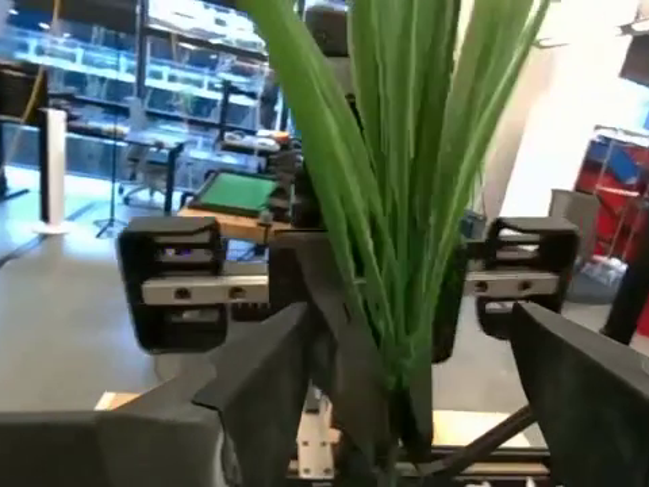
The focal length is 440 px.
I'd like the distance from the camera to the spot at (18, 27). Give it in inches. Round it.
Roughly 154 inches.
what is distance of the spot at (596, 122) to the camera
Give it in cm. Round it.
Roughly 436 centimetres.
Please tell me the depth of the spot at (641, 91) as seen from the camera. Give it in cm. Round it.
Roughly 435 centimetres.
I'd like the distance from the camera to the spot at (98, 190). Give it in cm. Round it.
Roughly 434 centimetres.
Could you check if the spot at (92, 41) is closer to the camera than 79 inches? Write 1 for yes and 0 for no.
0
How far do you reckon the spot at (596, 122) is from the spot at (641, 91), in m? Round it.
Roughly 0.62 metres.
